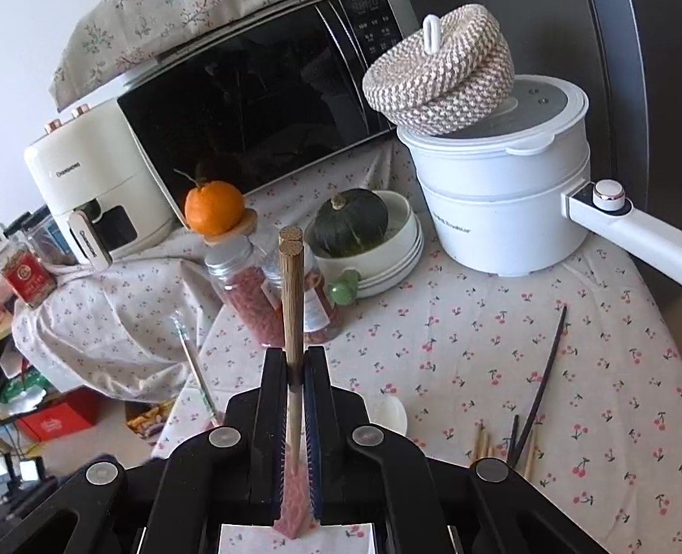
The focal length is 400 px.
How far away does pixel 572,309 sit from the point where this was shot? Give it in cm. Maybe 38.2 cm.
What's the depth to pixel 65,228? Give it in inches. It's 24.7 in away.
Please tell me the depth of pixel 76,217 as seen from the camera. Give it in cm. It's roughly 55.3 cm from the lens.
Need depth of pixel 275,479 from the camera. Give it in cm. Its depth is about 6.8 cm.
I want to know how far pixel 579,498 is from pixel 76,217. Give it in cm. That's roughly 75.5 cm.
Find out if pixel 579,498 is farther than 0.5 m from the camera No
